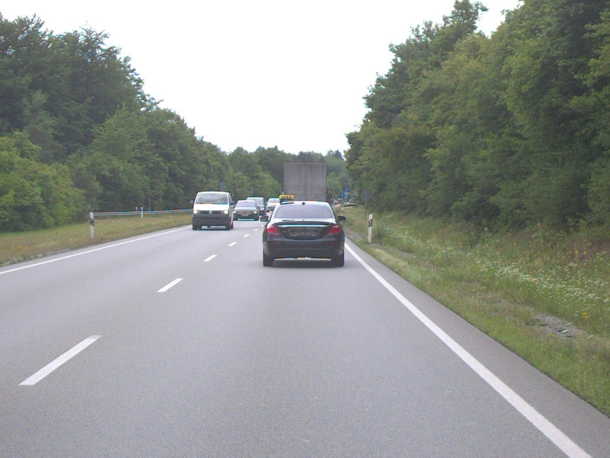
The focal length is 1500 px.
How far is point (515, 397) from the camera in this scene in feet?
37.9

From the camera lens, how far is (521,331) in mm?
16828

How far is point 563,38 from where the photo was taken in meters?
35.8

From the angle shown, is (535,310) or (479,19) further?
(479,19)

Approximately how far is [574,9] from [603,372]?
24156 mm

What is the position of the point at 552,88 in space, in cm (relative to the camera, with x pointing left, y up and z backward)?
(-607, 341, -3669)

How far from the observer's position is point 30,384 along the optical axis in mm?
12212

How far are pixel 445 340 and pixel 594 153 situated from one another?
66.5 ft

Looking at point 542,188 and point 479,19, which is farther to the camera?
point 479,19

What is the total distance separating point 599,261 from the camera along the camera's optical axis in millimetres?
30570

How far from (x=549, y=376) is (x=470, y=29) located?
66.9 m

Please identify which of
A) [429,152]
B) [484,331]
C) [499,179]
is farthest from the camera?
[429,152]

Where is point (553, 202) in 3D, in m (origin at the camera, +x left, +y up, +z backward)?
(-6.27, 0.65, -37.78)

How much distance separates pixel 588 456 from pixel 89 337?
336 inches

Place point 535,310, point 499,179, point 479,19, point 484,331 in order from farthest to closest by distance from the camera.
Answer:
1. point 479,19
2. point 499,179
3. point 535,310
4. point 484,331

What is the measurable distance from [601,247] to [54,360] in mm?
20820

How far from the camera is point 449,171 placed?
6861 centimetres

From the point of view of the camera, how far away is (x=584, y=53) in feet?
117

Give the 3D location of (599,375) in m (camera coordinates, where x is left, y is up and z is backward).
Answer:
(-2.44, -1.21, -12.40)

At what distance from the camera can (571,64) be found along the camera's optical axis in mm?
36202

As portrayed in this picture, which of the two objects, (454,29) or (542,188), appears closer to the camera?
(542,188)

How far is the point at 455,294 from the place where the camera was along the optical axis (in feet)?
77.6

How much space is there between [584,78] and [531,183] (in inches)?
245
